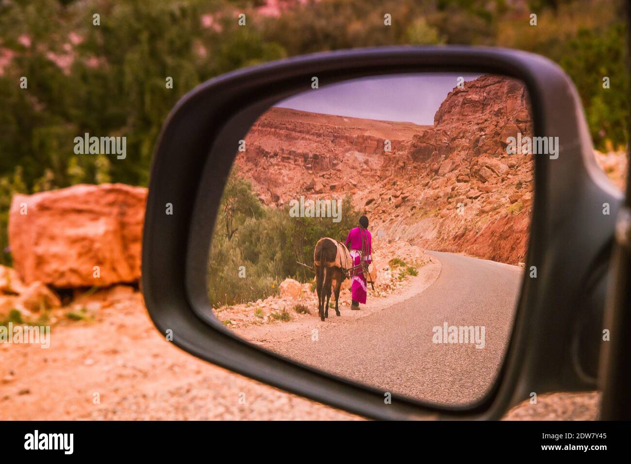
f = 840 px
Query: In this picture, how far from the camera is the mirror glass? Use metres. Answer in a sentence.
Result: Its depth is about 0.333 m.
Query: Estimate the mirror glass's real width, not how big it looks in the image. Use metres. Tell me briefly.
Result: Best guess: 0.150 m.
